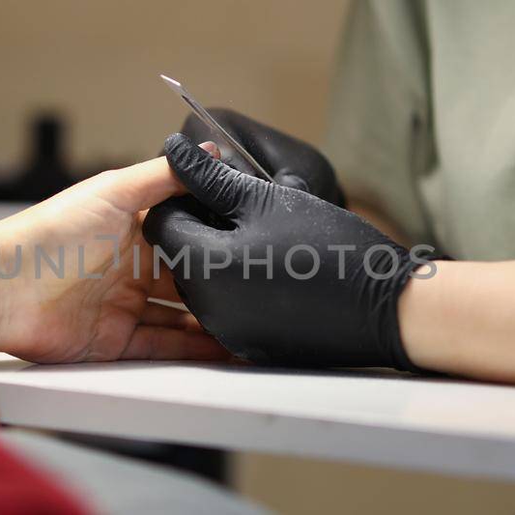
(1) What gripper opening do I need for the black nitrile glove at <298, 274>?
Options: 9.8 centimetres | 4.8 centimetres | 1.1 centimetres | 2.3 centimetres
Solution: 9.8 centimetres
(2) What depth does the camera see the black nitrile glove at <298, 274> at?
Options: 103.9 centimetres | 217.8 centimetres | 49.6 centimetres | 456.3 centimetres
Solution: 103.9 centimetres
